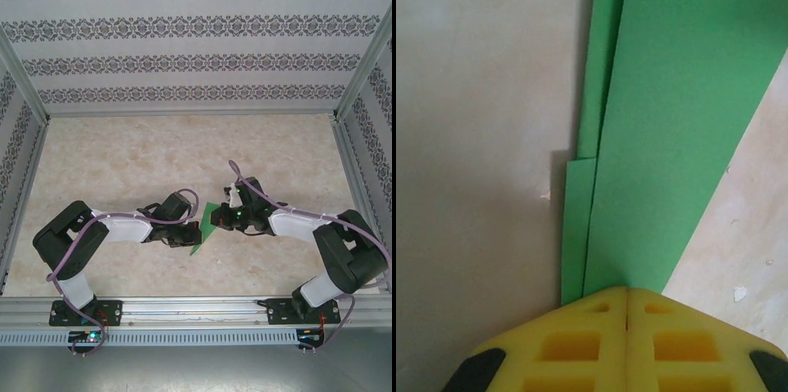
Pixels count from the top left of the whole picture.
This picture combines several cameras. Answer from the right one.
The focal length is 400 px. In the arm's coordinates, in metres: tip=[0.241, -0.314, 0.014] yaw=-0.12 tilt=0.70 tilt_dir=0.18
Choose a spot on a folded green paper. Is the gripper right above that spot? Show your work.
Folded green paper: pixel (700, 91)
Spot straight below the gripper: (621, 305)
Error right in the image ≈ 0.018 m
Error up in the image ≈ 0.051 m
Image right, in the arm's axes = (cos(yaw), sin(yaw)) = (cos(-0.12), sin(-0.12)) = (0.993, -0.120)
Image up, in the arm's axes = (-sin(yaw), cos(yaw)) = (0.120, 0.993)
Move = error right * image right + error up * image up = 0.018 * (0.993, -0.120) + 0.051 * (0.120, 0.993) = (0.024, 0.048) m
Target = tip + move = (0.241, -0.314) + (0.024, 0.048) = (0.265, -0.266) m
Length of the move = sqrt(0.024^2 + 0.048^2) = 0.054 m
Lined up (within 0.02 m)? 0.054 >= 0.02, so no
